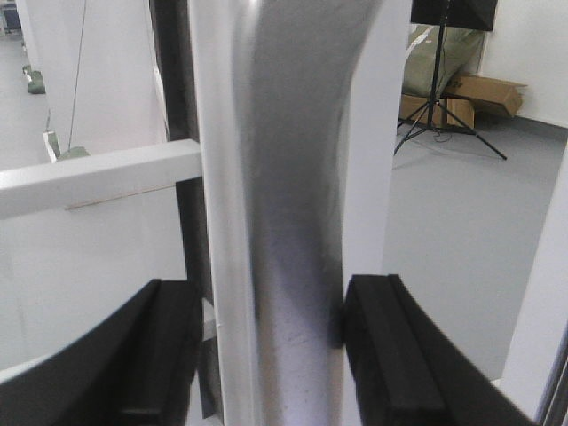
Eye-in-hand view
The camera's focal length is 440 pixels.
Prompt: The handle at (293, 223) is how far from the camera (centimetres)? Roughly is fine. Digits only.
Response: 10

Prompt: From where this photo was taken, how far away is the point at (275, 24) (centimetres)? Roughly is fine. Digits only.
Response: 8

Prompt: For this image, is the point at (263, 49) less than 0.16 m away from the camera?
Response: Yes

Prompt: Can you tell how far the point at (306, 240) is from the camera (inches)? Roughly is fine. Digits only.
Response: 4

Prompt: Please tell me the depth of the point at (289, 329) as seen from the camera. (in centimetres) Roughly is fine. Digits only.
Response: 11

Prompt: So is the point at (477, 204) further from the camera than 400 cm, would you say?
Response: No

